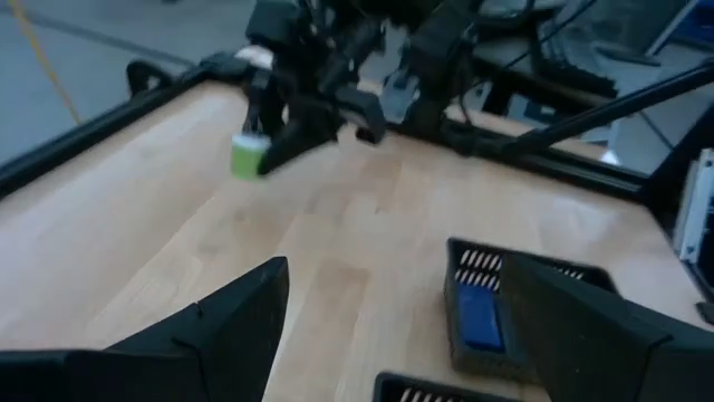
<question>How far ahead of the fingertips is the black tray at pixel (x=476, y=258), measured along the gripper's pointing direction?
[A] 19.9 centimetres [B] 28.5 centimetres [C] 40.9 centimetres</question>
<answer>A</answer>
<question>For the black tray at pixel (x=476, y=258), what's the left/right correction for the gripper?
[A] left 9.6 centimetres [B] right 9.6 centimetres</question>
<answer>B</answer>
